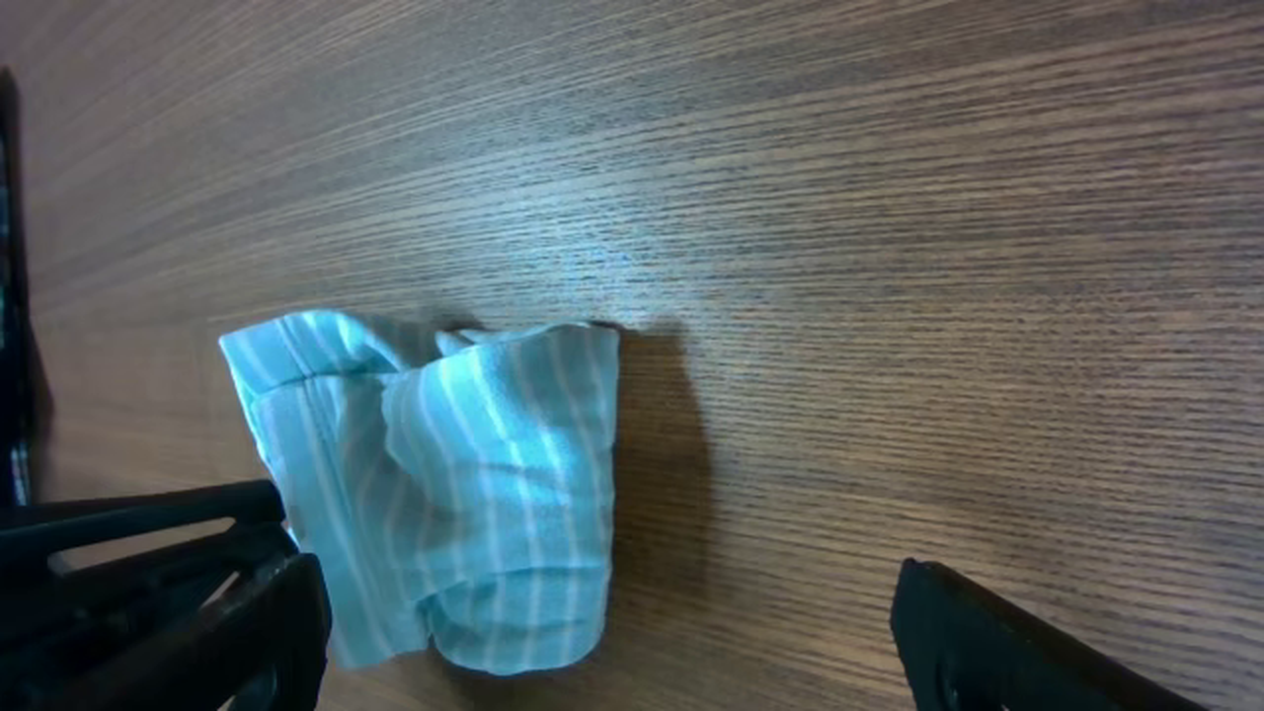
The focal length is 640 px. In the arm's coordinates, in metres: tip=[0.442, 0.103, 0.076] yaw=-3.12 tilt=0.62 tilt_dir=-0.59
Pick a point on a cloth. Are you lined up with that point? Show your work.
Cloth: at (437, 457)
Going straight down, the gripper lands at: (790, 462)
Gap right in the image: about -0.084 m
Gap up in the image: about 0.000 m
Image right, in the arm's axes = (cos(yaw), sin(yaw)) = (cos(-3.12), sin(-3.12)) = (-1.000, -0.022)
Image up, in the arm's axes = (-sin(yaw), cos(yaw)) = (0.022, -1.000)
Move = gap right * image right + gap up * image up = -0.084 * (-1.000, -0.022) + 0.000 * (0.022, -1.000) = (0.084, 0.002) m
New position = tip + move = (0.442, 0.103) + (0.084, 0.002) = (0.526, 0.105) m
Distance to move = sqrt(0.084^2 + 0.002^2) = 0.084 m
Lined up (within 0.02 m)? 0.084 >= 0.02, so no
